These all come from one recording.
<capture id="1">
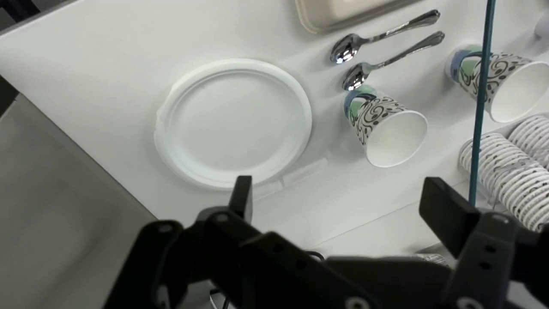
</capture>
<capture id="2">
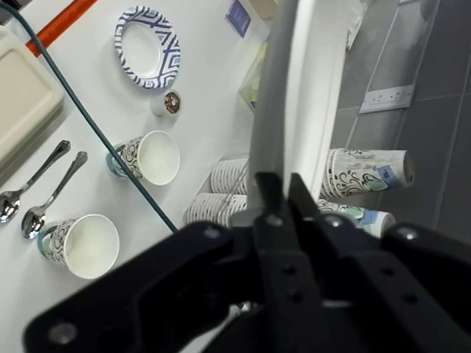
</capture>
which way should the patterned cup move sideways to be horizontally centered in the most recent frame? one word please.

Right

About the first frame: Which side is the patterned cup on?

Right

